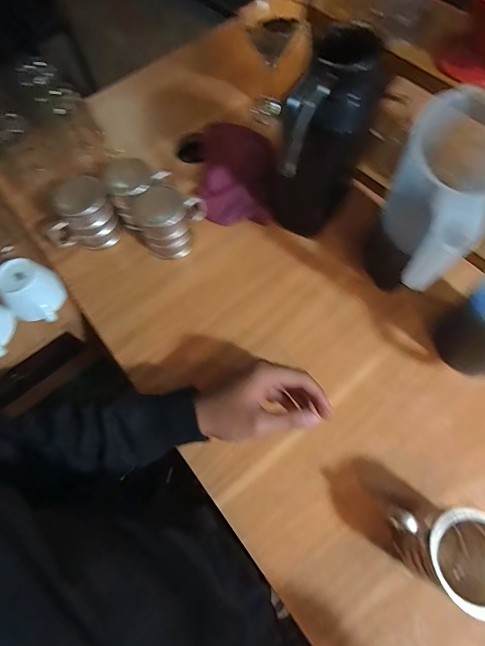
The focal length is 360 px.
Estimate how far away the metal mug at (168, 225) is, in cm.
54.0
